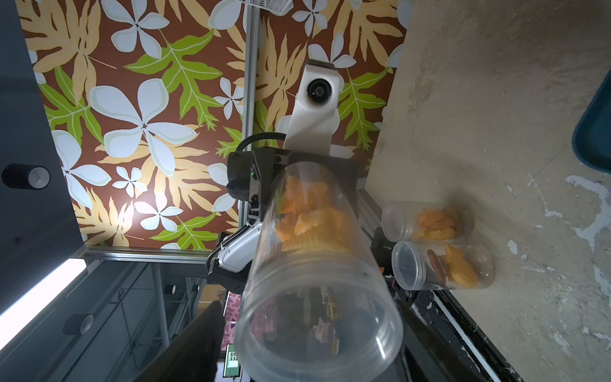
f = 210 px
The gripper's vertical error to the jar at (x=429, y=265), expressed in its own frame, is 0.14 m down.
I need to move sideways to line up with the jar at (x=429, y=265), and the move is 0.18 m right.
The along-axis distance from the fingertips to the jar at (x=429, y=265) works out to 0.17 m.
